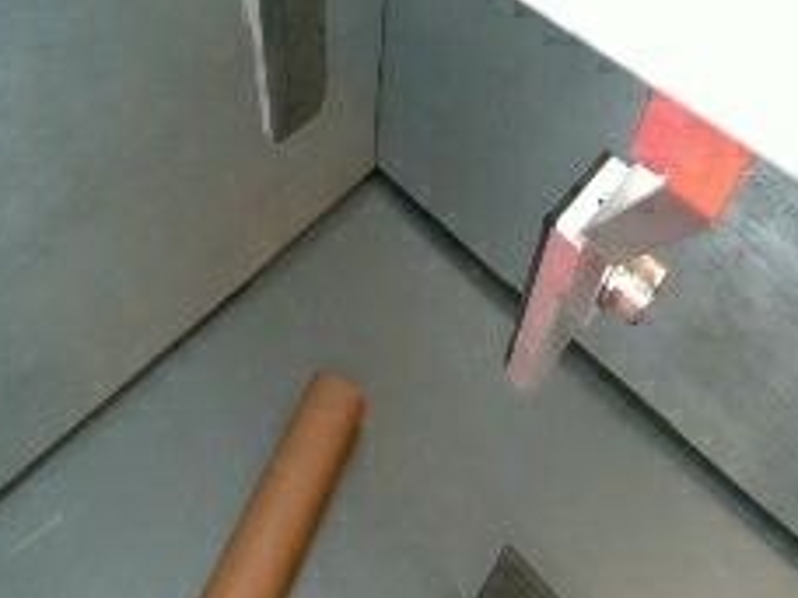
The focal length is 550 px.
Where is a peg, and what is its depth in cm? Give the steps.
Pixel: (260, 557)
Opposite edges: (228, 546), (293, 579)
Apparent span = sqrt((293 - 228)**2 + (579 - 546)**2) = 73 px
Actual span ~ 3.4 cm
Distance from the camera = focal length * actual span / apparent span = 550 * 3.4 / 73 = 25.6 cm
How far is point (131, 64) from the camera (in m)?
0.320
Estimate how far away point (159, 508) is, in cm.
29.7
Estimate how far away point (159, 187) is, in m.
0.332
